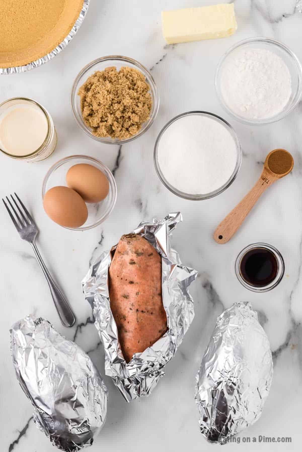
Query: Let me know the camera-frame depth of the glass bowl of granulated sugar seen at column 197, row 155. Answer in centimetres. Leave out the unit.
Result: 78.5
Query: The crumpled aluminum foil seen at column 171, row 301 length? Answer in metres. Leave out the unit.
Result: 0.226
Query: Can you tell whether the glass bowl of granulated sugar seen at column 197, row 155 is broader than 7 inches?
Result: nope
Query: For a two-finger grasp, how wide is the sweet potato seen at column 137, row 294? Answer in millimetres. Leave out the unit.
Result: 59
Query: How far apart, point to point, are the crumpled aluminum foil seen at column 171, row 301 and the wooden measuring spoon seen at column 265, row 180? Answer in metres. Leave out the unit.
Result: 0.194
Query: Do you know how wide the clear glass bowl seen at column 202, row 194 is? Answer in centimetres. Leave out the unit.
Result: 10.7
